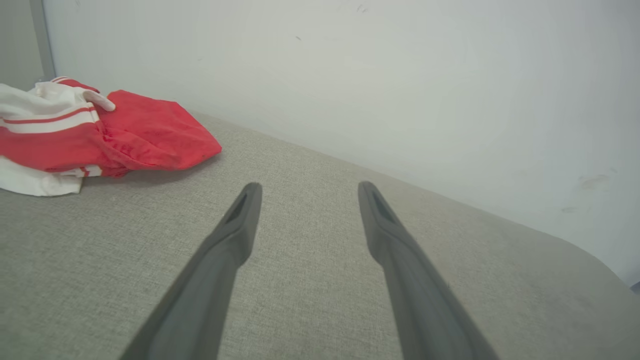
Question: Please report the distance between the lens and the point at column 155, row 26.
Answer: Around 53.6 centimetres.

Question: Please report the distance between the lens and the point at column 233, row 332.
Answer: Around 18.1 centimetres.

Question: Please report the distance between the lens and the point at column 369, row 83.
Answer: Around 55.2 centimetres.

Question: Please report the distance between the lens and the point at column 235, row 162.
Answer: Around 34.7 centimetres.

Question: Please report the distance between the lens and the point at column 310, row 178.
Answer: Around 37.4 centimetres.

